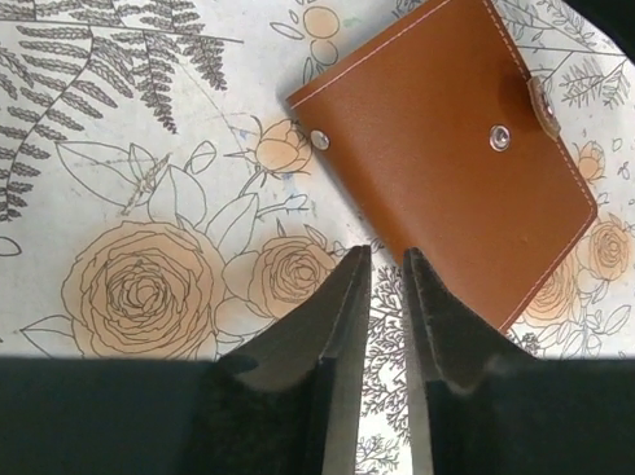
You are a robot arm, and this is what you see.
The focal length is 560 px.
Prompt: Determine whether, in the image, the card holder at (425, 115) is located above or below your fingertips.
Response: above

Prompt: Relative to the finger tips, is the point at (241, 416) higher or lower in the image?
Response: lower

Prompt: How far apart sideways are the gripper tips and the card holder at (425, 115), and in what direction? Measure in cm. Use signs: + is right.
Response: +1.2

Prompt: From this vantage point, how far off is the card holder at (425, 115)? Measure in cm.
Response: 17.8

